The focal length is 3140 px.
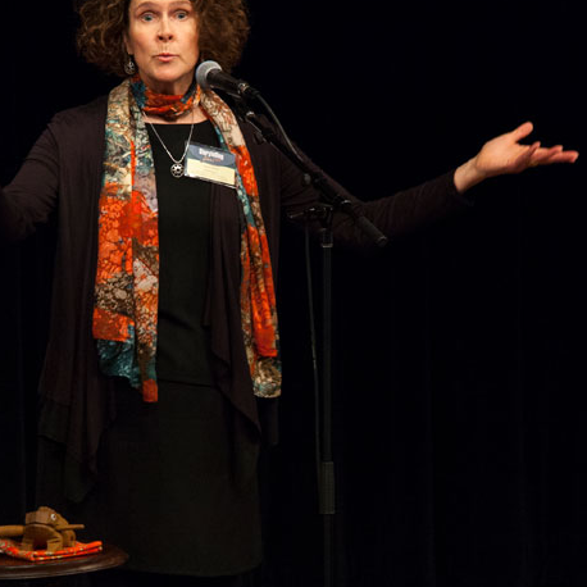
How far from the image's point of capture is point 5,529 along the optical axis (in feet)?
16.0

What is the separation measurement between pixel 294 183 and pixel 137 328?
61cm

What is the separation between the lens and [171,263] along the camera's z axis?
16.1ft

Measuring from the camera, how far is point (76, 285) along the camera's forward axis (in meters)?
4.90

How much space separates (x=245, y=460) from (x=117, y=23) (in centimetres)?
73

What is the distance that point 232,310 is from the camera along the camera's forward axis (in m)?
4.94

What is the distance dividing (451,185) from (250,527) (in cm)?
64

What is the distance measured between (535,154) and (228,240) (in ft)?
1.67

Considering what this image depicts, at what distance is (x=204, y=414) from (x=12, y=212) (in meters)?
0.53

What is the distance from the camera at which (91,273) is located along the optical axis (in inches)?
193

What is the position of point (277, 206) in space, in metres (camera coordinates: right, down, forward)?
(-0.03, -0.14, 5.24)

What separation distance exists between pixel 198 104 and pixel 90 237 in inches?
12.1

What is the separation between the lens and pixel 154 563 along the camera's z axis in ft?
15.9

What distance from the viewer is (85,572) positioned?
4535mm

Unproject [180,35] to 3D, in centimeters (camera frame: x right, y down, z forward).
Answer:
(-18, -40, 490)

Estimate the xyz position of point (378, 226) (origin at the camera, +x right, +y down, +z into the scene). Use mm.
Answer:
(140, -111, 5164)

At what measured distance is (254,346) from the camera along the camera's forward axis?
5.11 meters

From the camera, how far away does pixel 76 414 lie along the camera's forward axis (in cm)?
484
